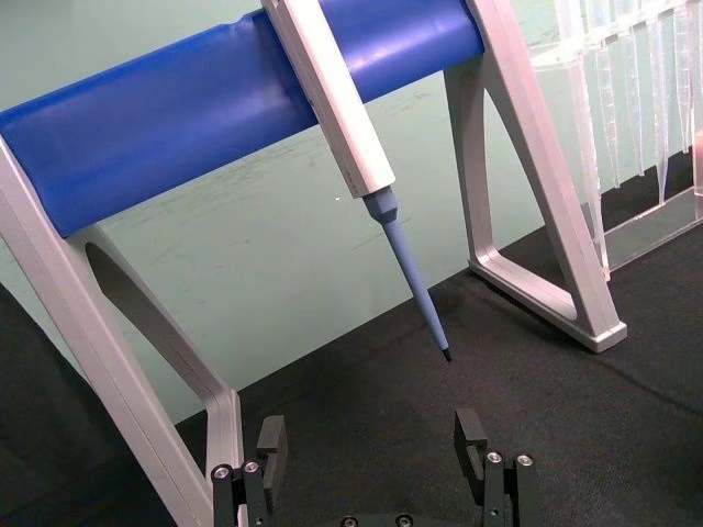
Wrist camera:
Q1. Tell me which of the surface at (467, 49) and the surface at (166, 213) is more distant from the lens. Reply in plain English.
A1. My answer is the surface at (166, 213).

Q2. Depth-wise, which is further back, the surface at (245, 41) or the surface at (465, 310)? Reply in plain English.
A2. Farther: the surface at (465, 310)

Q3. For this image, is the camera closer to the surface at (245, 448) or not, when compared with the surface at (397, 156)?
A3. Yes.

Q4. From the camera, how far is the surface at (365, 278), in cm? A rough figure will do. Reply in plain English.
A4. Depth: 76 centimeters.

